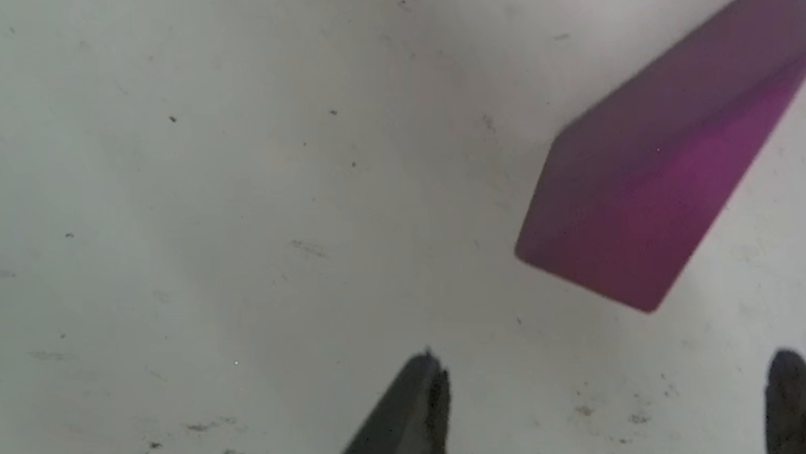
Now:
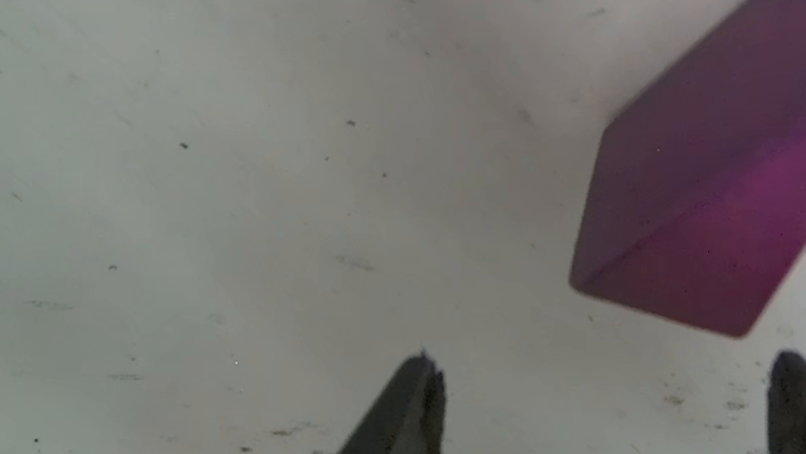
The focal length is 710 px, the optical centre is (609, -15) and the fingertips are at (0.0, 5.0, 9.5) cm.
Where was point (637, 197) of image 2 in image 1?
[578, 186]
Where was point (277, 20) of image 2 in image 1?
[284, 14]
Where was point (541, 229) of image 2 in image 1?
[486, 226]
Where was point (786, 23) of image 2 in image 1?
[710, 57]
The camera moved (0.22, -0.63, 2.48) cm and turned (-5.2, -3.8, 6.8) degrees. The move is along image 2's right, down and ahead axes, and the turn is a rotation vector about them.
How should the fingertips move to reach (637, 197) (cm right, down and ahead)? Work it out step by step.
In image 1: (578, 186)
Lens distortion: small
With the camera's turn undone = (578, 186) rotated by (5.2, 3.8, -6.8) degrees = (645, 118)
Parallax in y = 118 − 197 = -79 px
Pixels from centre = 118 − (-15) = 133 px
Depth = (focal length × move down − pixels from centre × move ahead) / parallax = (710 × (-0.63) − 133 × 2.48) / (-79) = (-447.3 − 329.84) / (-79) = -777.14 / (-79) = 9.8 cm
Right of the camera = (x − centre x) × depth / focal length = (637 − 609) × 9.8 / 710 = 0.4 cm
Down from the camera = (y − centre y) × depth / focal length = (197 − (-15)) × 9.8 / 710 = 2.9 cm
From the fingertips = (right, down, depth) − fingertips = (0.4, 2.9, 9.8) − (0.0, 5.0, 9.5) = (0.4, -2.1, 0.3) cm
Would closing now pinch that exact spot? no
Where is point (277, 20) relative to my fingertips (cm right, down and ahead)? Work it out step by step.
In image 1: (284, 14)
Lens distortion: small
With the camera's turn undone = (284, 14) rotated by (5.2, 3.8, -6.8) degrees = (342, -16)
Parallax in x = 342 − 277 = 65 px
Pixels from centre = 342 − 609 = -267 px
Depth = (focal length × move right − pixels from centre × move ahead) / parallax = (710 × 0.22 − (-267) × 2.48) / 65 = (156.2 − (-662.16)) / 65 = 818.36 / 65 = 12.6 cm
Right of the camera = (x − centre x) × depth / focal length = (277 − 609) × 12.6 / 710 = -5.9 cm
Down from the camera = (y − centre y) × depth / focal length = (20 − (-15)) × 12.6 / 710 = 0.6 cm
From the fingertips = (right, down, depth) − fingertips = (-5.9, 0.6, 12.6) − (0.0, 5.0, 9.5) = (-5.9, -4.4, 3.1) cm
Would closing now pinch that exact spot? no
